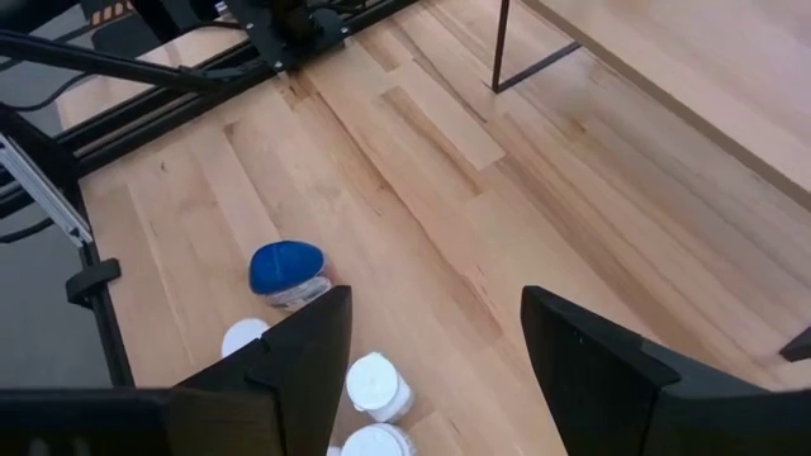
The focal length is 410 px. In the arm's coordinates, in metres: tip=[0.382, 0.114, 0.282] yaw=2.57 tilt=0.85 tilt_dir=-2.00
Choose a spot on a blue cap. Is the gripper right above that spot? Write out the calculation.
Blue cap: pixel (285, 269)
Where the gripper would land: (464, 404)
Offset right in the picture ≈ -0.142 m
Offset up in the picture ≈ 0.099 m
Picture right, in the arm's axes = (cos(yaw), sin(yaw)) = (cos(2.57), sin(2.57)) = (-0.841, 0.541)
Picture up, in the arm's axes = (-sin(yaw), cos(yaw)) = (-0.541, -0.841)
Move = offset right × picture right + offset up × picture up = -0.142 × (-0.841, 0.541) + 0.099 × (-0.541, -0.841) = (0.066, -0.160) m
New position = tip + move = (0.382, 0.114) + (0.066, -0.160) = (0.448, -0.046) m
Distance to move = √(0.066² + (-0.160)²) = 0.173 m
Lined up (within 0.02 m)? 0.173 ≥ 0.02, so no
